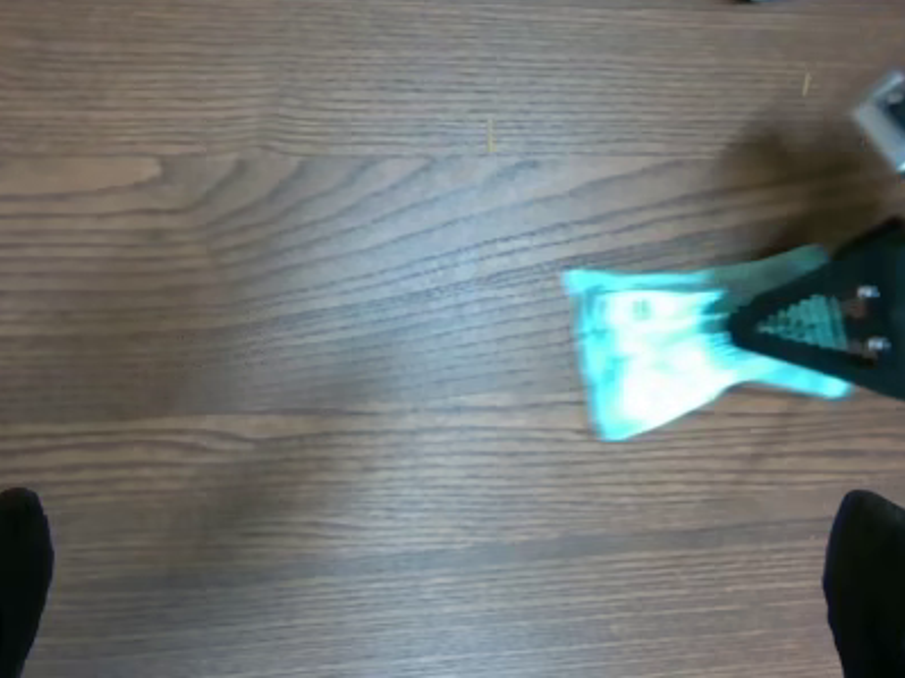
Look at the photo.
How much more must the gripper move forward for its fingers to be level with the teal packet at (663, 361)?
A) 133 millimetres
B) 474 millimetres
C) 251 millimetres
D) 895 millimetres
C
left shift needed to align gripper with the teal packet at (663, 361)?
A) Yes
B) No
B
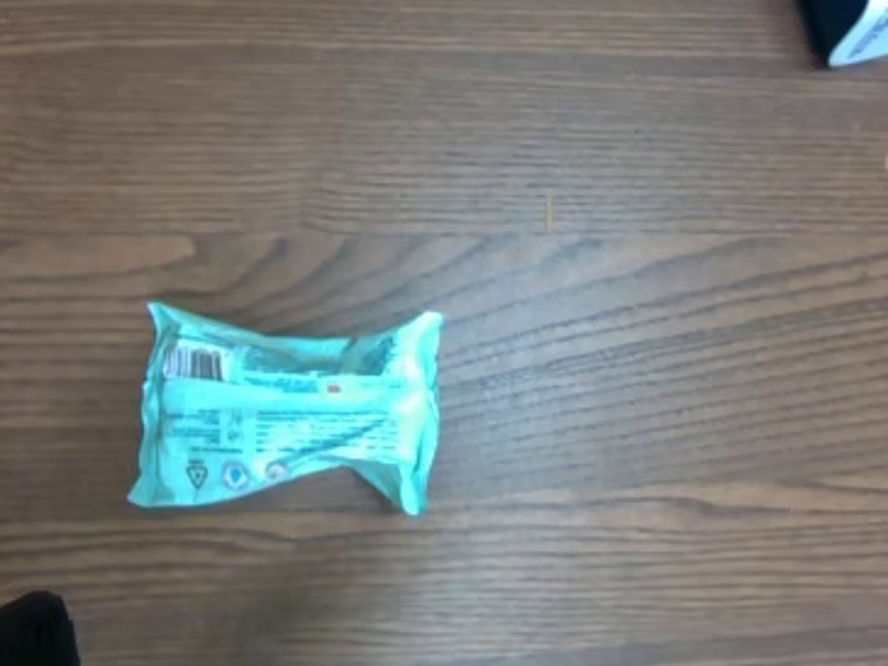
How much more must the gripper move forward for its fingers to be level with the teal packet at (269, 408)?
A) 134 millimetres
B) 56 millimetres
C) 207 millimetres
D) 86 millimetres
C
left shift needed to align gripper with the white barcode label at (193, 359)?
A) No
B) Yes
B
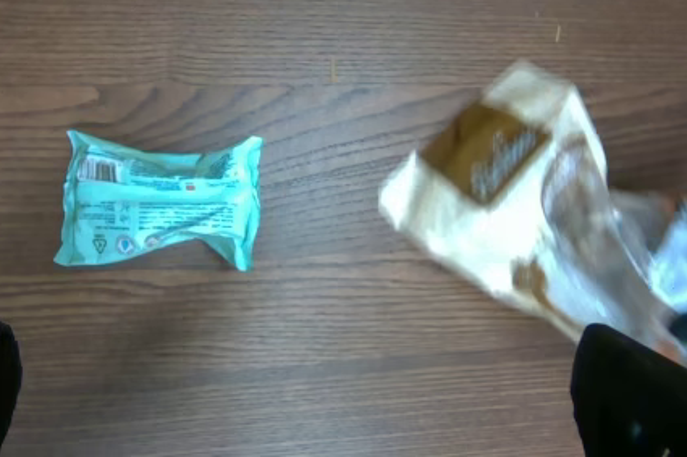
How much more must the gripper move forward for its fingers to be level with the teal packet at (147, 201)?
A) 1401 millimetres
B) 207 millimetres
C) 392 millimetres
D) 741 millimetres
B
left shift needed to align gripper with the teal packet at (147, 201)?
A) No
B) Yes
B
